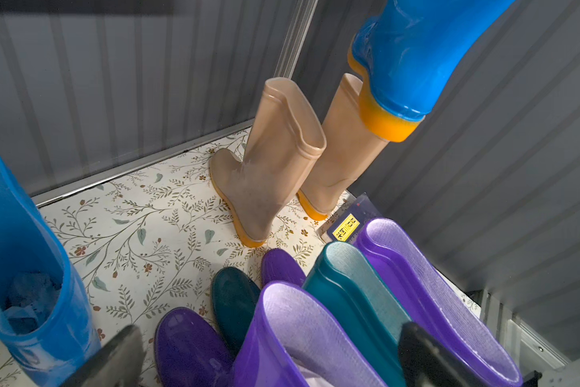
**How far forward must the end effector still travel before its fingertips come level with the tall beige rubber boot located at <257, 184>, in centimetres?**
34.6 centimetres.

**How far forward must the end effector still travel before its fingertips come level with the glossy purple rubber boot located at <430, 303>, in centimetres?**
10.5 centimetres.

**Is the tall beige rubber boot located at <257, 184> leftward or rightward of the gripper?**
Left.

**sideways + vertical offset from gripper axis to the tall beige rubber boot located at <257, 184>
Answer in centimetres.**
Left: 2.0 centimetres / down: 12.2 centimetres.

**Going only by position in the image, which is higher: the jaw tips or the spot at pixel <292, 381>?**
The jaw tips.

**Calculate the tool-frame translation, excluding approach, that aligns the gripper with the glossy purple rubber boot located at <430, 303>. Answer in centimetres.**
Right: 14.3 centimetres / down: 10.8 centimetres.

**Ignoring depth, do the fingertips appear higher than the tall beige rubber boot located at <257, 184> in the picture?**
No.

